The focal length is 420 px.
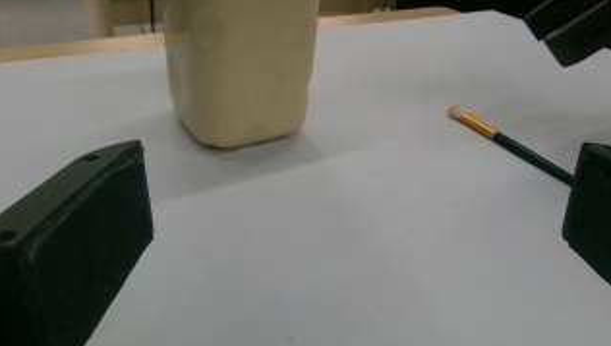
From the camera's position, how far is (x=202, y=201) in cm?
24.3

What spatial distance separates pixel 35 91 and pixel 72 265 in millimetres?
328

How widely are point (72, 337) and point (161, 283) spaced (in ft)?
0.435

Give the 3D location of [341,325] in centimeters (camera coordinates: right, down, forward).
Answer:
(1.6, 6.6, 18.6)

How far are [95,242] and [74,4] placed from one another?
3284 mm

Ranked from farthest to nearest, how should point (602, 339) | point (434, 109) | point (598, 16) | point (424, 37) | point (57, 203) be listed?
1. point (424, 37)
2. point (434, 109)
3. point (598, 16)
4. point (602, 339)
5. point (57, 203)

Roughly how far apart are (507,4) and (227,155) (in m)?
1.245

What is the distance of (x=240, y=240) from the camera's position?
0.220 m

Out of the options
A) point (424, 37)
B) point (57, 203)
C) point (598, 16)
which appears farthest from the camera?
point (424, 37)

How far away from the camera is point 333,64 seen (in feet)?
1.418

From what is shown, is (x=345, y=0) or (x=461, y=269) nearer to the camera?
(x=461, y=269)

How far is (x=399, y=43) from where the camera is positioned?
1.667 ft

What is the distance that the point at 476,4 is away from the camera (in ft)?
4.333

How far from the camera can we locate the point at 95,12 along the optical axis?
1.601 metres

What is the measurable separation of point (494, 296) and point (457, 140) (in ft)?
0.498

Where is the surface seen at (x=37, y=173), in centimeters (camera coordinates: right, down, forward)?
(-15.7, 0.0, 24.9)

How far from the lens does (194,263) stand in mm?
206

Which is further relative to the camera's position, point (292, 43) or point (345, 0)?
point (345, 0)

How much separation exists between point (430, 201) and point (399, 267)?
63 millimetres

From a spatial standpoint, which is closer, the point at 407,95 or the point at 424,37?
the point at 407,95

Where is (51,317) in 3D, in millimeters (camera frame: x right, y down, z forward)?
(-37, 21, 62)

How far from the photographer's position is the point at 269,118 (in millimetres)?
281

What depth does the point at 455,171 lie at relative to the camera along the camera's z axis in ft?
0.958
